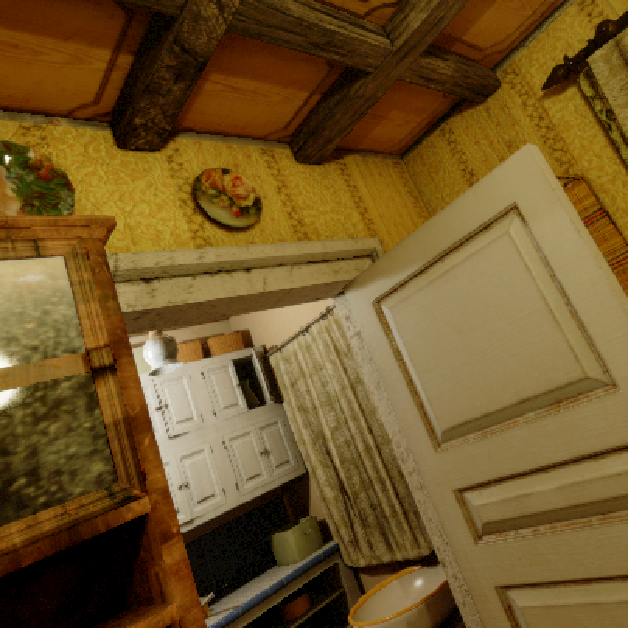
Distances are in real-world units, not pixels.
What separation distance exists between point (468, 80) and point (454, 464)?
70.6 inches

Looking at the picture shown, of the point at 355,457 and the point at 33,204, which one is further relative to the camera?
the point at 355,457

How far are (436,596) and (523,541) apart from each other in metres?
1.22

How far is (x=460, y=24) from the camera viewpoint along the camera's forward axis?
2044mm

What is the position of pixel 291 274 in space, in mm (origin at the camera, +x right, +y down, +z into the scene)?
(-84, -175, 2123)

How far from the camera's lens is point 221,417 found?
13.4 feet

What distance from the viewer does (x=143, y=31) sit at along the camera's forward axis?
64.2 inches

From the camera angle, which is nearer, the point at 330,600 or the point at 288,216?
the point at 288,216

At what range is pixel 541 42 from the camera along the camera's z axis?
2.23m

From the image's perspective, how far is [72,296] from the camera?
1.20 meters

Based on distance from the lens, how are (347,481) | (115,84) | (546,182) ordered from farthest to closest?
(347,481) > (115,84) > (546,182)

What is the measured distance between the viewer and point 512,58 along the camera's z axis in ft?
7.74

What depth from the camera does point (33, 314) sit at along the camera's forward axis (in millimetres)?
1141

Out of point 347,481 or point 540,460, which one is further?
point 347,481

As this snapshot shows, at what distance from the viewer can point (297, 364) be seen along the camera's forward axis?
13.2 feet

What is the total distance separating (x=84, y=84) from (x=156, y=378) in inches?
98.7

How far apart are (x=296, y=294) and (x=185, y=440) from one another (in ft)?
6.96

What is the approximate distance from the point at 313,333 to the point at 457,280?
2.13m

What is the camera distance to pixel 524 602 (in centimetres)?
188

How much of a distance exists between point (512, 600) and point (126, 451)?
1.60m

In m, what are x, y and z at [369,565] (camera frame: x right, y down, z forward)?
(0.42, 1.76, 3.75)

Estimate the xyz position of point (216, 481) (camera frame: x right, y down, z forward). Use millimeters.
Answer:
(-662, 1174, 3891)

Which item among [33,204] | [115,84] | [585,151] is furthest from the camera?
[585,151]
